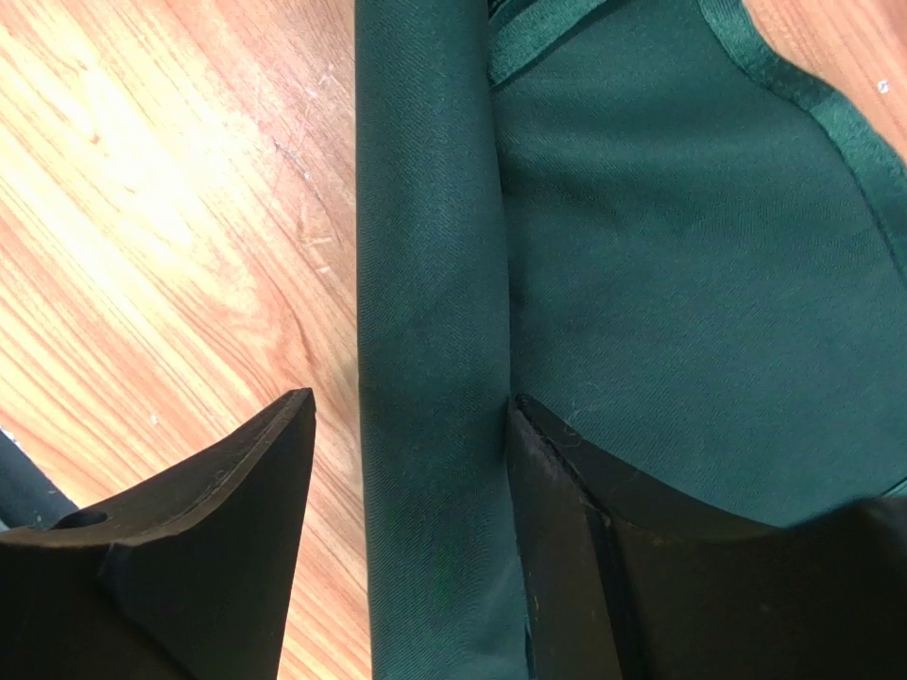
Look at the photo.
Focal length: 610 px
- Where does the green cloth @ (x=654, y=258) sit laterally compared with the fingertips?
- right 6.7 centimeters
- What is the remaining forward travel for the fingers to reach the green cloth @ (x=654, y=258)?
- 4.0 centimeters
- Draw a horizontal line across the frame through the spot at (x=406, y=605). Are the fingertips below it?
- no
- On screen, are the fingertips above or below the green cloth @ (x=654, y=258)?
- below
